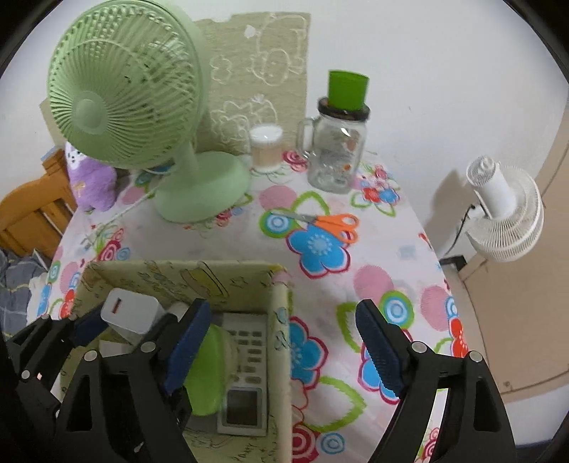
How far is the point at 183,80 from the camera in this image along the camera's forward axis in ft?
0.421

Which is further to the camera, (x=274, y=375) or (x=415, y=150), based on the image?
(x=415, y=150)

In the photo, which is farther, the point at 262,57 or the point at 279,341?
the point at 262,57

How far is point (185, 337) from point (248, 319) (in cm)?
12.3

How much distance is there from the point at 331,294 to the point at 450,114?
0.518 meters

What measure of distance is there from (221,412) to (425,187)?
27.50 inches

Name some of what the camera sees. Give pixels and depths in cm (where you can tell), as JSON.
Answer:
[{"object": "grey remote control", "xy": [245, 363], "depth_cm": 17.5}, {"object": "box", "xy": [178, 276], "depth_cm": 16.3}, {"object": "green cup", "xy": [347, 91], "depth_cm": 21.3}, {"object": "cotton-swab tub", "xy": [266, 148], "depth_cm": 33.3}, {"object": "charger", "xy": [125, 310], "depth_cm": 11.5}, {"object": "glass jar mug", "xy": [331, 157]}]

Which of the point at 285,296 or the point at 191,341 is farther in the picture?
the point at 285,296

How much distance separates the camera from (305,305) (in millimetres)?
237

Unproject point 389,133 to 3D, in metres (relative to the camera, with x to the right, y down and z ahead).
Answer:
(0.240, -0.247, 0.403)

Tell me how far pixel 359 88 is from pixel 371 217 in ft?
0.618

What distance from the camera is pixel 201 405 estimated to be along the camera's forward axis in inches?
5.32

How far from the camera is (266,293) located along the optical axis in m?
0.180

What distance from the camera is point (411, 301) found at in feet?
0.767

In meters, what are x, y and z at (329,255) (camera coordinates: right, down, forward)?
(0.059, 0.014, 0.275)

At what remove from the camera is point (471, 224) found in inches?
16.89

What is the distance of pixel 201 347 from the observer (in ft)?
0.538

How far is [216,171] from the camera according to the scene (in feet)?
1.125
